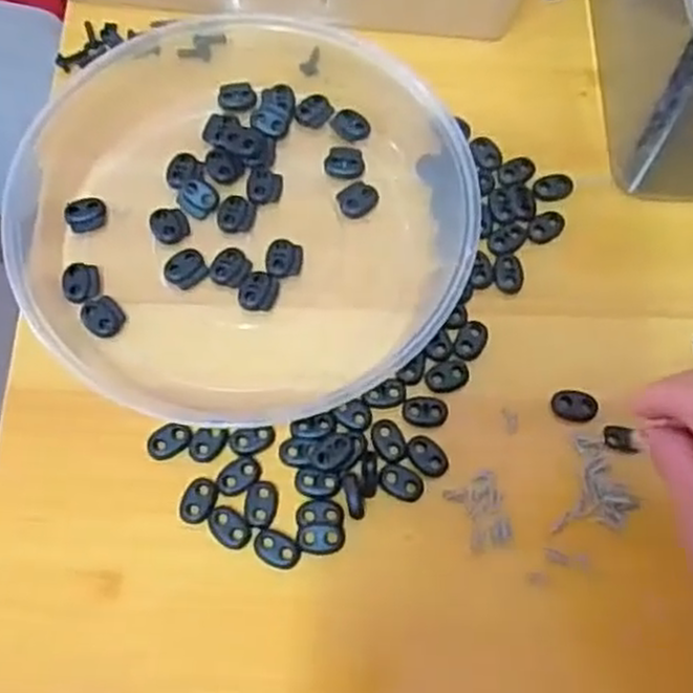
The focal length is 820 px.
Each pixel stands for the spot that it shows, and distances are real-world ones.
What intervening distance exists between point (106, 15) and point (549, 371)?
333 mm

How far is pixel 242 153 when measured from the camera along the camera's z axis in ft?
1.490

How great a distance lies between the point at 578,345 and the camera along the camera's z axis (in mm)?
422

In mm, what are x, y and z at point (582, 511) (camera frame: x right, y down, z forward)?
(111, 77, 392)

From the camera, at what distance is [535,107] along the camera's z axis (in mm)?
485

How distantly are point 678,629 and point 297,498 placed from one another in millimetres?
191

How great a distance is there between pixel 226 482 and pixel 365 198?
16.9 centimetres

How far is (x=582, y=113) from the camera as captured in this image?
48.1 centimetres

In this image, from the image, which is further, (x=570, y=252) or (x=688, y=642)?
(x=570, y=252)

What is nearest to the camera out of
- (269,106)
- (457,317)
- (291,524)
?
(291,524)

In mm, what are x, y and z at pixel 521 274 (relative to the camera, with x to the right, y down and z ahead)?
(92, -38, 438)

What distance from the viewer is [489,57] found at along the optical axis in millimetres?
499

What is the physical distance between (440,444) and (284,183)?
16.6 cm

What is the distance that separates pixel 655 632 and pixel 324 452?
7.10 inches

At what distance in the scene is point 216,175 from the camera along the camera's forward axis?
44.8 cm

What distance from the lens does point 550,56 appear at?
49.8 cm

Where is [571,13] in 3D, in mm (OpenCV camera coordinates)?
(137, -202, 508)

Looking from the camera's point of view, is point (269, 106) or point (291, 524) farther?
point (269, 106)

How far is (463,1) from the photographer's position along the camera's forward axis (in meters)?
0.514

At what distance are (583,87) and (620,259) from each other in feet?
0.383

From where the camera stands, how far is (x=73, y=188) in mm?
444

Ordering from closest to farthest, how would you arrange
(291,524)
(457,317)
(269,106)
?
(291,524) < (457,317) < (269,106)

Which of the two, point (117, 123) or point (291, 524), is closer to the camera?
point (291, 524)
